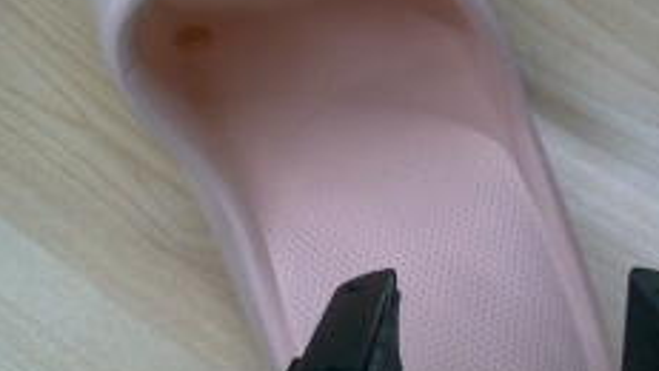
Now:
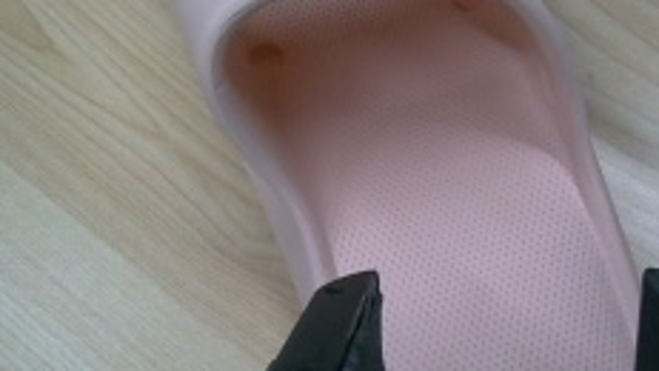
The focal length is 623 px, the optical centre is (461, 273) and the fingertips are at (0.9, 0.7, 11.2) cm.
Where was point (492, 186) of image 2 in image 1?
[431, 171]
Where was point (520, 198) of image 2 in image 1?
[460, 182]
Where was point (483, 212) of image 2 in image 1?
[422, 198]
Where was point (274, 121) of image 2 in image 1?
[198, 107]
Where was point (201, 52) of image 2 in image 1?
[105, 36]
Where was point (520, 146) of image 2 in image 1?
[460, 129]
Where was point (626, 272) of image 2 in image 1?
[570, 255]
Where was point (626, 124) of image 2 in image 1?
[570, 101]
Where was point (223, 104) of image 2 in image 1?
[135, 88]
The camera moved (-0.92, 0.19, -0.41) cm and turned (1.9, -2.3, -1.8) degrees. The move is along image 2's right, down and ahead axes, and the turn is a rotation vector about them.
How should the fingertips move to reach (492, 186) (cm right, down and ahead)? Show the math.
Match in image 1: (431, 171)
Lens distortion: small
Without the rotation = (431, 171) rotated by (-1.9, 2.3, 1.8) degrees = (459, 192)
Shift in x = 459 - 492 = -33 px
Pixels from centre = 459 - 461 = -2 px
Depth = (focal length · move right - pixels from centre · move ahead) / shift = (623 · (-0.92) - (-2) · (-0.41)) / (-33) = (-573.16 - 0.82) / (-33) = -573.98 / (-33) = 17.4 cm
Right of the camera = (x - centre x) · depth / focal length = (492 - 461) · 17.4 / 623 = 0.9 cm
Down from the camera = (y - centre y) · depth / focal length = (186 - 273) · 17.4 / 623 = -2.4 cm
From the fingertips = (right, down, depth) - fingertips = (0.9, -2.4, 17.4) - (0.9, 0.7, 11.2) = (0.0, -3.1, 6.2) cm
Would the fingertips close on that exact spot? no
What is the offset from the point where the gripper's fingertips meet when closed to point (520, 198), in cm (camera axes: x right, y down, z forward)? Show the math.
Match in image 1: (460, 182)
Lens distortion: small
Without the rotation = (460, 182) rotated by (-1.9, 2.3, 1.8) degrees = (487, 203)
Shift in x = 487 - 520 = -33 px
Pixels from centre = 487 - 461 = 26 px
Depth = (focal length · move right - pixels from centre · move ahead) / shift = (623 · (-0.92) - 26 · (-0.41)) / (-33) = (-573.16 - (-10.66)) / (-33) = -562.5 / (-33) = 17.0 cm
Right of the camera = (x - centre x) · depth / focal length = (520 - 461) · 17.0 / 623 = 1.6 cm
Down from the camera = (y - centre y) · depth / focal length = (198 - 273) · 17.0 / 623 = -2.0 cm
From the fingertips = (right, down, depth) - fingertips = (1.6, -2.0, 17.0) - (0.9, 0.7, 11.2) = (0.7, -2.7, 5.8) cm
Would the fingertips close on that exact spot? no
